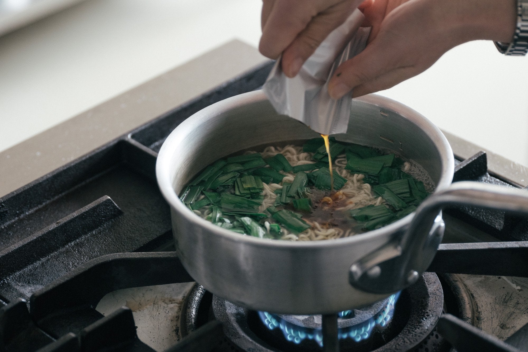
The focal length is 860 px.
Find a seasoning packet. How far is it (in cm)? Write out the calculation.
Position in the image: (316, 78)
Endpoints: (295, 117), (361, 13)
Span in the image = √((361 − 295)² + (117 − 13)²) = 123 px
Actual span ≈ 7.5 cm
Distance = focal length × actual span / span in the image = 860 × 7.5 / 123 = 52.4 cm
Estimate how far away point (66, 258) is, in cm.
56.8
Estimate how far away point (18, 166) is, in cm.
65.2
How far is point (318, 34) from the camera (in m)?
0.497
